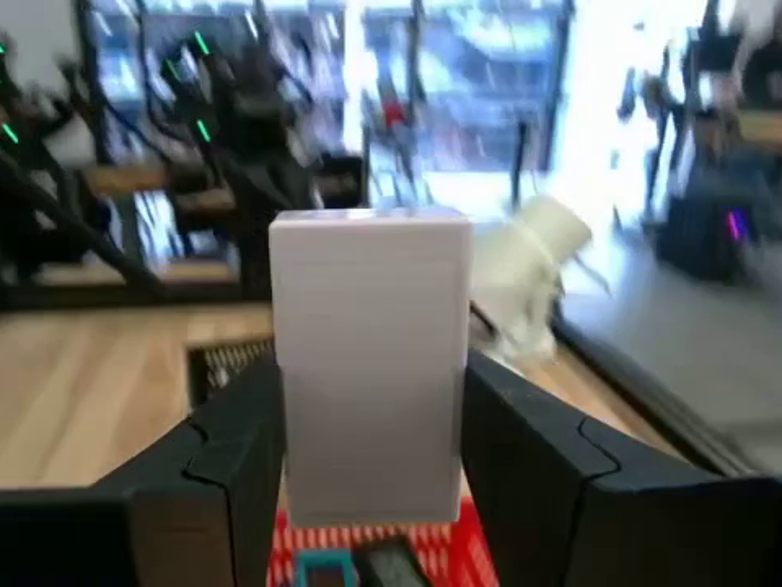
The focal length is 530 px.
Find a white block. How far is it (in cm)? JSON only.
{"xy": [372, 268], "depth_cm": 9.0}
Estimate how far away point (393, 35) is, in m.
3.961
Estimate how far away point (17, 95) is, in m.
1.743
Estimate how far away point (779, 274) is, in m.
2.971
